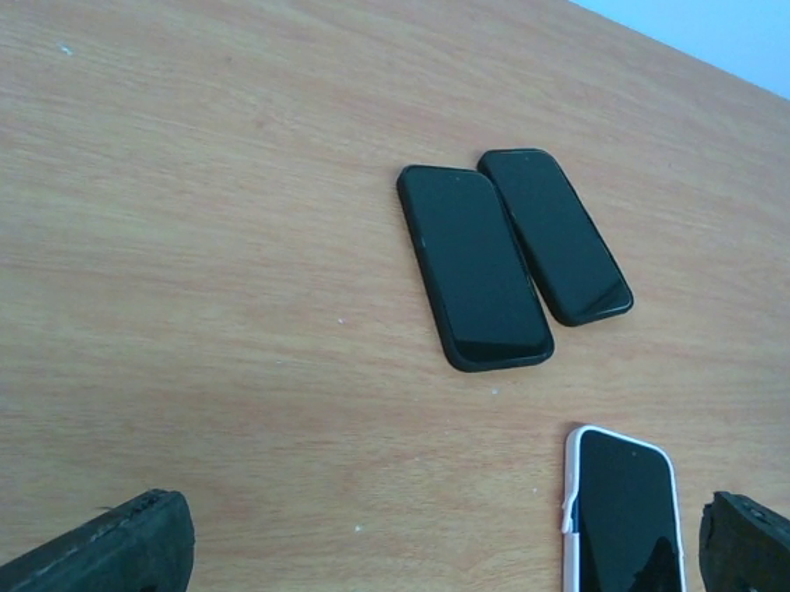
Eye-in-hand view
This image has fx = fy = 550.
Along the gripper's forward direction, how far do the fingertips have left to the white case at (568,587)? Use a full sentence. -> The gripper's remaining advance to be level with the white case at (568,587) is 126mm.
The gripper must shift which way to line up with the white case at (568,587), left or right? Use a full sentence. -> With respect to the fingers, the white case at (568,587) is located on the right.
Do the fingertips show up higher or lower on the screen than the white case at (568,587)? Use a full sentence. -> In the frame, the fingertips appear higher than the white case at (568,587).
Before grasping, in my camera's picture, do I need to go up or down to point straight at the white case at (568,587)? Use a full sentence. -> Judging by the wrist camera, the tool tip reaches alignment with the white case at (568,587) by moving down.
